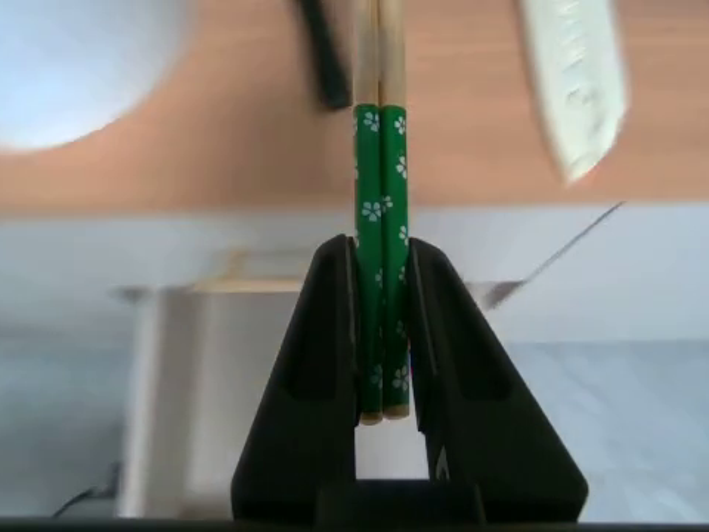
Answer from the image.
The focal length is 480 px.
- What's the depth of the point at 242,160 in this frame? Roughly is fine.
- 26cm
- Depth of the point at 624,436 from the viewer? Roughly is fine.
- 94cm
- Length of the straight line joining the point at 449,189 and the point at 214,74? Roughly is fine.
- 15cm
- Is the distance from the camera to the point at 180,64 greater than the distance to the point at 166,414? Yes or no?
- No
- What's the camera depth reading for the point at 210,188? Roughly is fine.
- 25cm
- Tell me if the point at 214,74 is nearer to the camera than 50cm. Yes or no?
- Yes
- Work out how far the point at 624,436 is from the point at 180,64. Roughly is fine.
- 102cm
